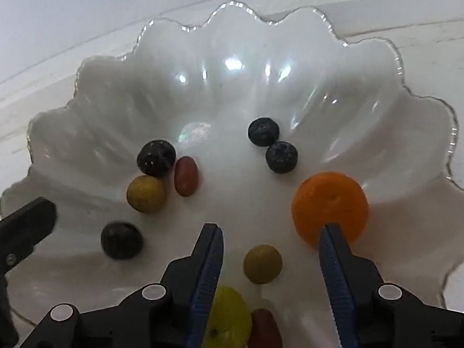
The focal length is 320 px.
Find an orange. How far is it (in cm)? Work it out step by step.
Position in the image: (330, 207)
Opposite edges: (291, 214), (367, 203)
Size in pixels = √((367 - 291)² + (214 - 203)²) = 77 px
Actual size ≈ 4.4 cm
Depth = focal length × actual size / size in pixels = 320 × 4.4 / 77 = 18.3 cm
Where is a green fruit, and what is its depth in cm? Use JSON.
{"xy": [228, 322], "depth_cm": 13.4}
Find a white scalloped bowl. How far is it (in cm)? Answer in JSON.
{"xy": [244, 48], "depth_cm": 23.6}
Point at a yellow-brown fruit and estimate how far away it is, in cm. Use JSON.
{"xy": [145, 193], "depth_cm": 19.8}
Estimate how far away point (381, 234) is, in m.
0.171
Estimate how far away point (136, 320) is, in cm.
6.4
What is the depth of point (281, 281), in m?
0.180
